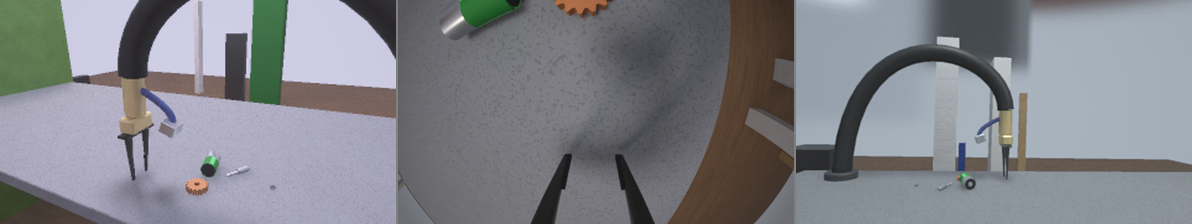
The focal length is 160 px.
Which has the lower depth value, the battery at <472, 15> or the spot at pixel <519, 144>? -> The battery at <472, 15> is in front.
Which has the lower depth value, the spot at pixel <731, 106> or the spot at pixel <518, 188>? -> The spot at pixel <518, 188> is in front.
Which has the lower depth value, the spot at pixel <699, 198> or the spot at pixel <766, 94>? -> The spot at pixel <766, 94> is in front.
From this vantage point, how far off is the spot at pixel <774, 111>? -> Somewhere near 31.1 in.
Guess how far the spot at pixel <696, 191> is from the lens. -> It's roughly 40.8 in from the lens.
